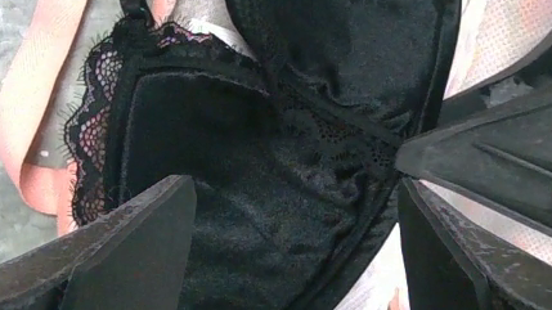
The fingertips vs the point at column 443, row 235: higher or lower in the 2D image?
The fingertips are higher in the 2D image.
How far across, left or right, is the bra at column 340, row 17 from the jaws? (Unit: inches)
The arm's lateral step to align the jaws with the bra at column 340, row 17 is 0.6 inches right.
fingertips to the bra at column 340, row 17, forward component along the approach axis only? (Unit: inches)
Only counting the approach direction, the bra at column 340, row 17 is forward of the fingertip plane by 4.7 inches.
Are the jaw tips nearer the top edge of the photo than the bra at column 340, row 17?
No.
